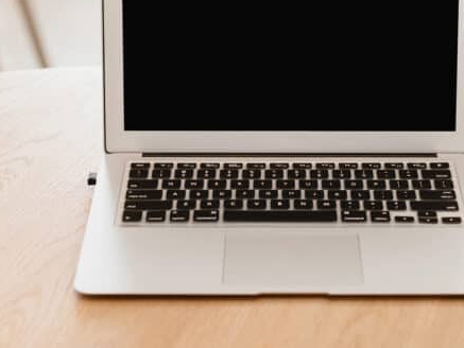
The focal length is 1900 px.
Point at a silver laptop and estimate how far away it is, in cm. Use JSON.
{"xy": [290, 101], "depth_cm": 156.6}
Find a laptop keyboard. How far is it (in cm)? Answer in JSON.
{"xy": [291, 193], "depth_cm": 151.4}
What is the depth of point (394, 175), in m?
1.538
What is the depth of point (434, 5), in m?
1.556
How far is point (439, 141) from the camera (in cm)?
157.2
